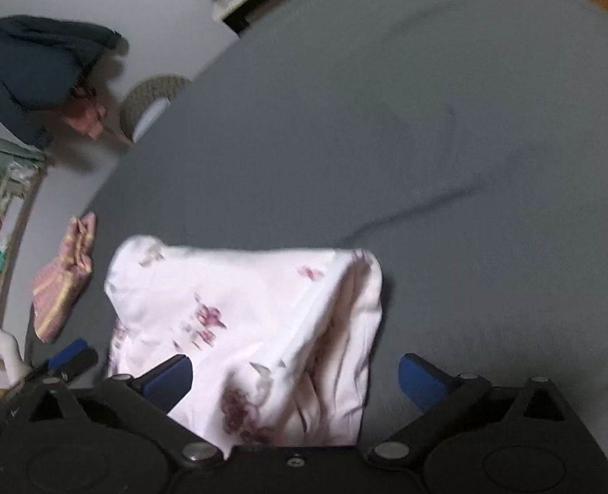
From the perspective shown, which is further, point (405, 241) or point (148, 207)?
point (148, 207)

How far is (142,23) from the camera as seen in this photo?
3.721ft

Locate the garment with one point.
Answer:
(247, 327)

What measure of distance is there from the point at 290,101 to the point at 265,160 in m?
0.065

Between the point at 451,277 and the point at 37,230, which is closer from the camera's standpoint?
the point at 451,277

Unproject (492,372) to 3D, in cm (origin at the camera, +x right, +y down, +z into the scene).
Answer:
(8.4, 5.3, 11.8)

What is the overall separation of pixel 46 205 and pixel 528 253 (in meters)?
1.578

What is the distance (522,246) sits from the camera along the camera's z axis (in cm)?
13.0

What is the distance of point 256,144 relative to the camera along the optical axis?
280 millimetres

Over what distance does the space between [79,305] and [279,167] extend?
432 mm

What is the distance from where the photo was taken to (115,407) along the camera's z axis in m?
0.064

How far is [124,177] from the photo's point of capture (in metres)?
0.488

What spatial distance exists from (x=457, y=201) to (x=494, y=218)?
2.3 cm

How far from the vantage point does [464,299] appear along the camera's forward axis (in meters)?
0.138

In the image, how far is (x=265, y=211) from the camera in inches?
9.44

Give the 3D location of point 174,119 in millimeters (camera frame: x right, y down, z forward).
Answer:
(-193, -196, 437)

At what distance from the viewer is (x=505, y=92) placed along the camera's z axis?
158 millimetres

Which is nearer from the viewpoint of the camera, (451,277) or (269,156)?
(451,277)
